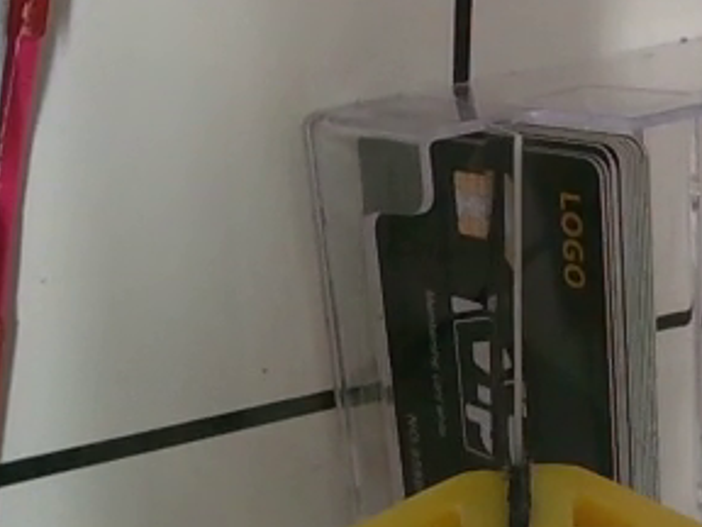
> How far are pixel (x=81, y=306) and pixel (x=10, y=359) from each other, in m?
0.013
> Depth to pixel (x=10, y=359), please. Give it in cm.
15.9
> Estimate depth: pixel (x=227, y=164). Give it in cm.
16.8
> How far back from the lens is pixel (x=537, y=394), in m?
0.151
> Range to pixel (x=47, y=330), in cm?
16.1
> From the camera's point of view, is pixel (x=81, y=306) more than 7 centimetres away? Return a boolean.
True
